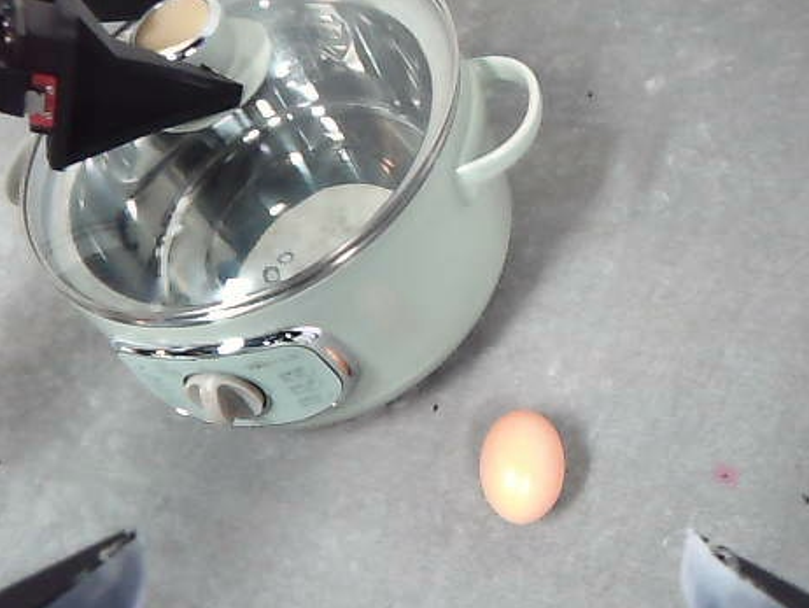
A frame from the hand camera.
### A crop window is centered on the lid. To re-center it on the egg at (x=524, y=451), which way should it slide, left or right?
right

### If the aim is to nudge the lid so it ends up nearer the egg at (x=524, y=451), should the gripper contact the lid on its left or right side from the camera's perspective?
left

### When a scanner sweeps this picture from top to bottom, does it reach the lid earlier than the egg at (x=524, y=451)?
yes

